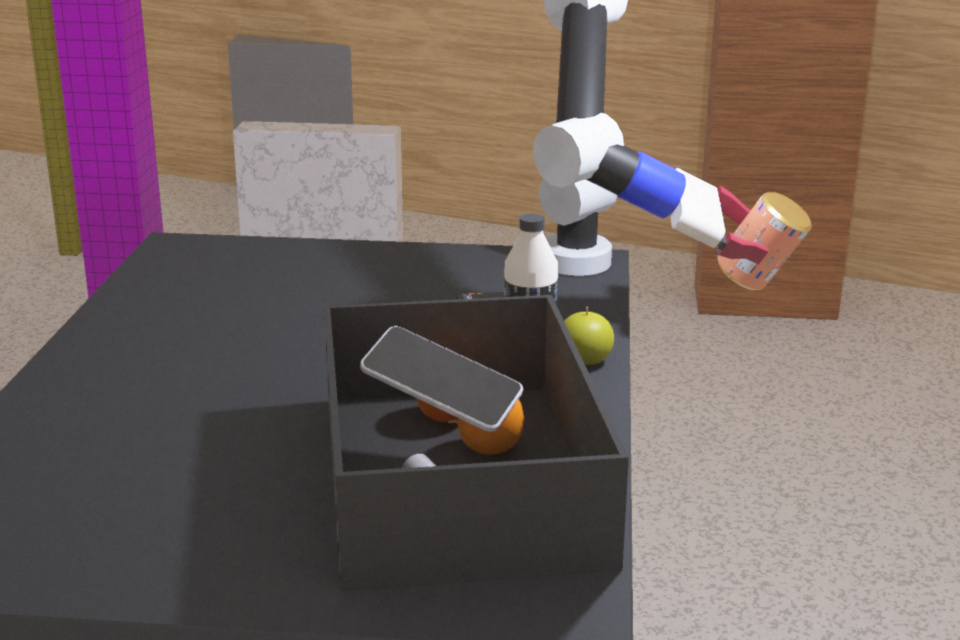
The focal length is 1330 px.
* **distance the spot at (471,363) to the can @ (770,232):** 0.5 metres
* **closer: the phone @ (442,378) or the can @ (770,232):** the phone
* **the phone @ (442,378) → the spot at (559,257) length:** 0.6 metres
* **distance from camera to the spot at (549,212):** 1.9 metres
